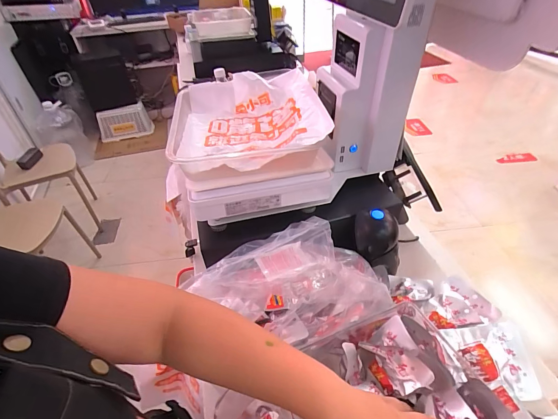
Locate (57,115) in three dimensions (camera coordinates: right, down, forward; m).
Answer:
(-1.550, -0.653, 2.149)

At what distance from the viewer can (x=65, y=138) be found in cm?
220.0

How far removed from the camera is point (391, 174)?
0.72 metres

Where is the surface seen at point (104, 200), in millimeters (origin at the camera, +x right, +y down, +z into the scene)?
(-1115, -56, 1967)

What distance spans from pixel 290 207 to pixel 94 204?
1.81 metres

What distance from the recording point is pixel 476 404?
0.32m

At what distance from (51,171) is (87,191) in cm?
37.7

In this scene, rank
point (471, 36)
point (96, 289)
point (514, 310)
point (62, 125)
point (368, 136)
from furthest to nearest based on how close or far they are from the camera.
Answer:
point (62, 125)
point (514, 310)
point (368, 136)
point (471, 36)
point (96, 289)

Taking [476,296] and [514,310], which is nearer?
[476,296]

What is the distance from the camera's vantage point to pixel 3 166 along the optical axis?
1576 mm

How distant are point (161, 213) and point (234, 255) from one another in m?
1.57

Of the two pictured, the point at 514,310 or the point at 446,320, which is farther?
the point at 514,310

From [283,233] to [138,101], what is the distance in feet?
8.53

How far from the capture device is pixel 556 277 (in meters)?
1.38

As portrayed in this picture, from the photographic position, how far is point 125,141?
8.280ft

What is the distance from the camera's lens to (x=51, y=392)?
0.608 ft

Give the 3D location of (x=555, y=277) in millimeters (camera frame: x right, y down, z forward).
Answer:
(1241, 307, 1380)

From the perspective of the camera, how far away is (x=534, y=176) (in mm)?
1818

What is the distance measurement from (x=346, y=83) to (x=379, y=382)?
0.49 meters

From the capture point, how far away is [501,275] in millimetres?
1408

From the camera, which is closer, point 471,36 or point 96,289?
point 96,289

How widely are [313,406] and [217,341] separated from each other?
0.359ft

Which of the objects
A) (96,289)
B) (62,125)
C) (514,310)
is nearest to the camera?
(96,289)
